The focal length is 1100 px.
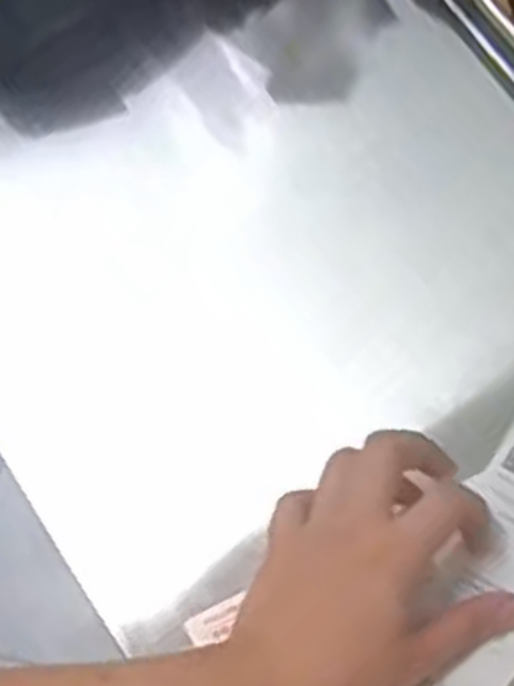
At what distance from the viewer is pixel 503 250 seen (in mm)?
747

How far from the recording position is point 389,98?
0.72m

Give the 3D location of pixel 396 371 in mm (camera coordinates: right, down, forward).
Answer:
(98, 20, 774)

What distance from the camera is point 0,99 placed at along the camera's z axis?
2.206ft

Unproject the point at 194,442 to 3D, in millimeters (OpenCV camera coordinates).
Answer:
(-42, 70, 775)

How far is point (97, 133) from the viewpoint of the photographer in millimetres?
703

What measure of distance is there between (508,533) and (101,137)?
37.4 cm

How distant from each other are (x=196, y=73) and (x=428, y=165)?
15.8 centimetres

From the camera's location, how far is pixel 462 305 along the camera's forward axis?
76.1 centimetres

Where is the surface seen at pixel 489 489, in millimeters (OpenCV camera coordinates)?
(101, 64, 472)

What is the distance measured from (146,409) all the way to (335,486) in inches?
12.95

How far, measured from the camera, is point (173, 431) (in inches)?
30.41

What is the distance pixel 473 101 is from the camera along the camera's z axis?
2.350 feet

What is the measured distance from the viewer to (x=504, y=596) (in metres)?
0.45

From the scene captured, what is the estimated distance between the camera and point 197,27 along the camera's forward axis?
2.256 ft
